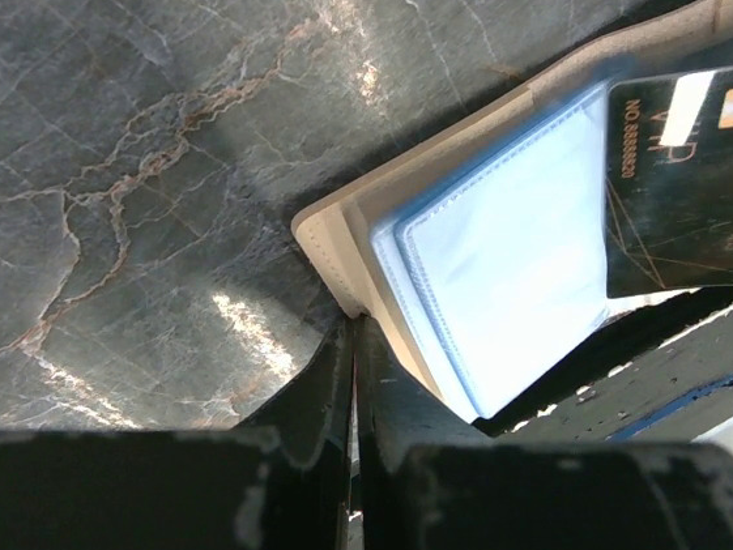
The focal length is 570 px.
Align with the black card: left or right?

Right.

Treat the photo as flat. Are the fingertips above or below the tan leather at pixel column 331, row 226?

Below.

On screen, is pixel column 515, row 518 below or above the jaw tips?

Below.

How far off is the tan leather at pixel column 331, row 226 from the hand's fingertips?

3.6 cm.

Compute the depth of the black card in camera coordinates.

13.1 cm.

